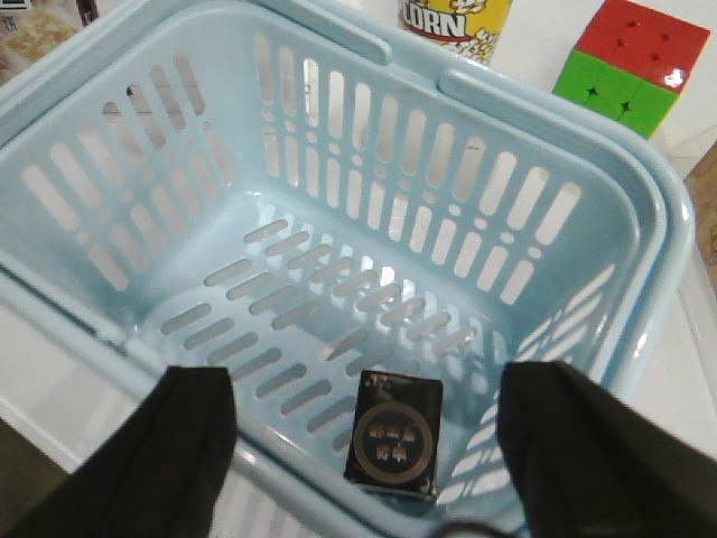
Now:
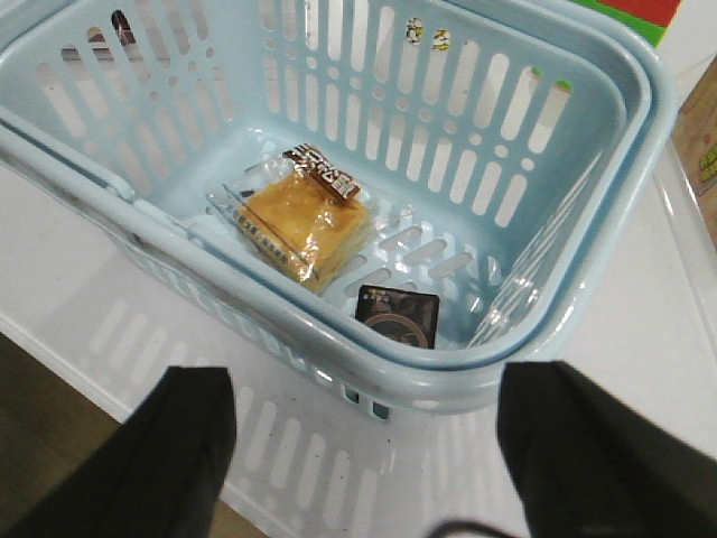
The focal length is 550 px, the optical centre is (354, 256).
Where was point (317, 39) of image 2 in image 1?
[318, 118]
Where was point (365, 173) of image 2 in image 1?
[366, 240]
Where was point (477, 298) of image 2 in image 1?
[483, 378]
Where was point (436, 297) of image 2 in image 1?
[439, 383]
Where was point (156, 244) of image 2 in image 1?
hidden
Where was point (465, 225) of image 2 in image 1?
[469, 298]
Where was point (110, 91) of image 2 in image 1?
[103, 180]
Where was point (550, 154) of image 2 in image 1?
[559, 246]
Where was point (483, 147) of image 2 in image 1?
[489, 232]
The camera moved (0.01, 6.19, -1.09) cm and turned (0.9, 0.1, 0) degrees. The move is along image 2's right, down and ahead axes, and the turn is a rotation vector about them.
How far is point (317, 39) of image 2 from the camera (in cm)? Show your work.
In image 1: (318, 118)
Lens distortion: small
With the camera's turn undone = (318, 118) rotated by (-0.9, -0.1, 0) degrees = (317, 127)
Disparity in y = 127 - 39 = 88 px
Pixels from centre = 127 - 256 = -129 px
Depth = (focal length · move down - pixels from centre · move ahead) / disparity = (550 · 6.19 - (-129) · (-1.09)) / 88 = (3404.5 - 140.61) / 88 = 3263.89 / 88 = 37.1 cm
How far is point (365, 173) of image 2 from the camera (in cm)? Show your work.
In image 1: (366, 240)
Lens distortion: small
With the camera's turn undone = (366, 240) rotated by (-0.9, -0.1, 0) degrees = (365, 249)
Disparity in y = 249 - 173 = 76 px
Pixels from centre = 249 - 256 = -7 px
Depth = (focal length · move down - pixels from centre · move ahead) / disparity = (550 · 6.19 - (-7) · (-1.09)) / 76 = (3404.5 - 7.63) / 76 = 3396.87 / 76 = 44.7 cm
